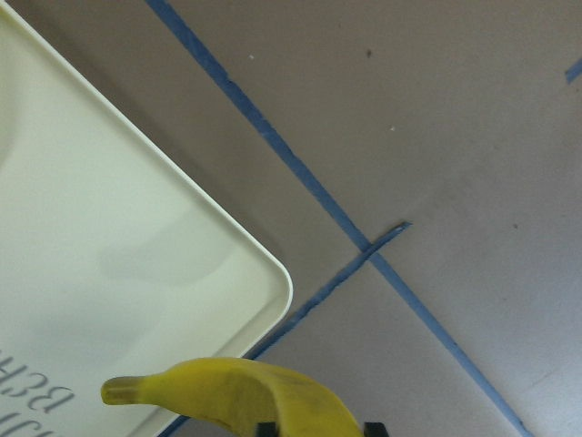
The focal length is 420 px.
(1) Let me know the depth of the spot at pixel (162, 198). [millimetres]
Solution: 282 mm.
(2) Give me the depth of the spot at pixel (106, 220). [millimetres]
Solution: The depth is 279 mm.
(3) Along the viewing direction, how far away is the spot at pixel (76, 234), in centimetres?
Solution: That's 27.7 cm.
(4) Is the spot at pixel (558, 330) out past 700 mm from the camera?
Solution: No.
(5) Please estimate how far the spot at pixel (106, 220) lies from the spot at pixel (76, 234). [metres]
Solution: It's about 0.021 m.
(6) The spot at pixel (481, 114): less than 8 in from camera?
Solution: No.
